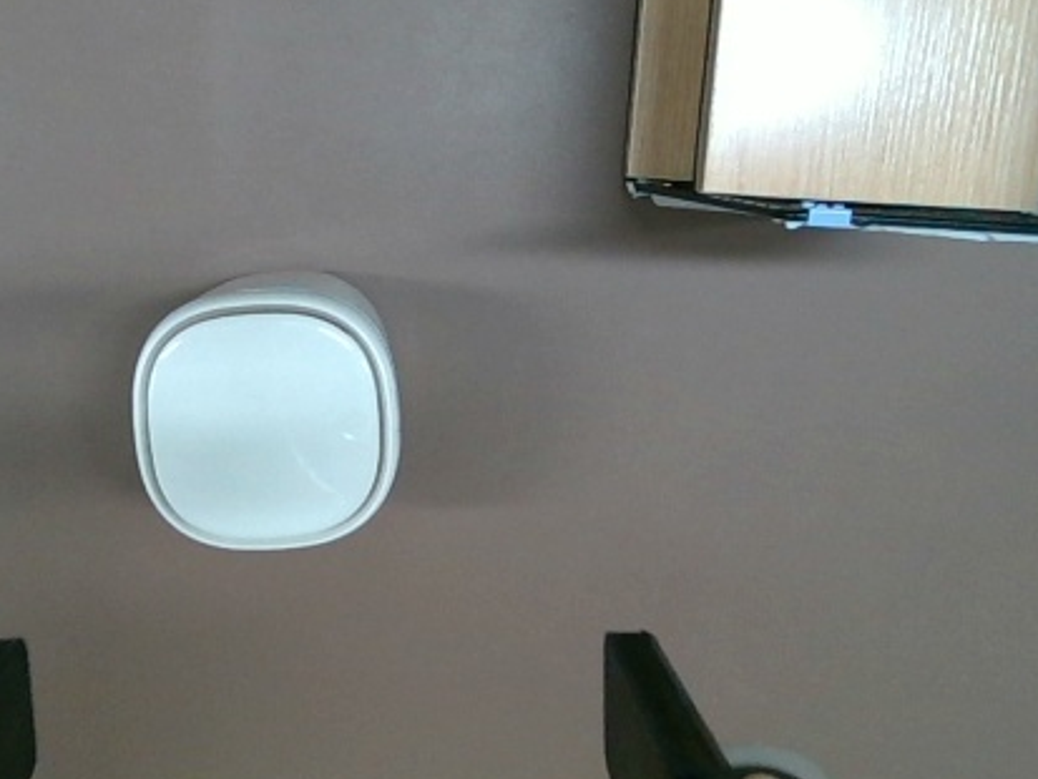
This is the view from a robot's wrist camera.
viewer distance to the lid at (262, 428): 0.484 metres
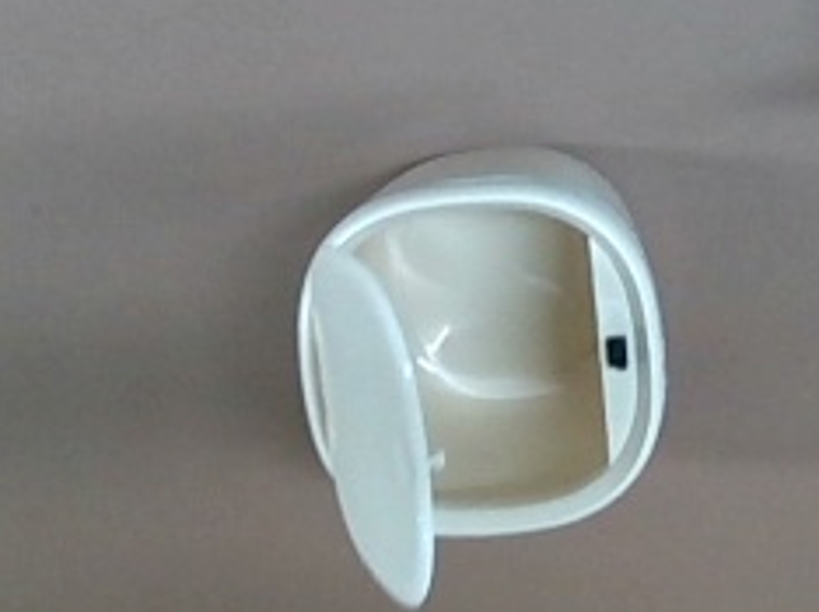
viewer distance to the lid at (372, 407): 0.494 metres
